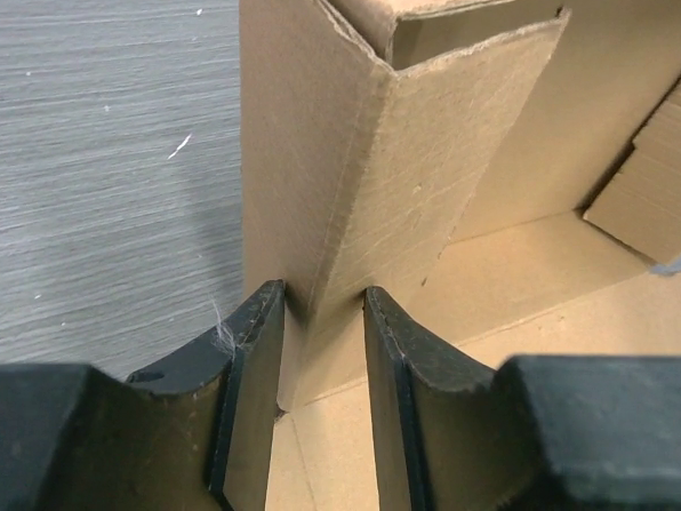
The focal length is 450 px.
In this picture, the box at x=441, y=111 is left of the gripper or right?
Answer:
Right
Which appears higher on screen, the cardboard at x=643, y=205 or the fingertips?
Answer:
The cardboard at x=643, y=205
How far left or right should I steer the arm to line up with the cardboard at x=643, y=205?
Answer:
7.9 inches to the right
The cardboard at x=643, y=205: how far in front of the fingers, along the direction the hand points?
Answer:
About 4.4 inches
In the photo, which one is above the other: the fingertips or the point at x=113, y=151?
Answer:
The point at x=113, y=151
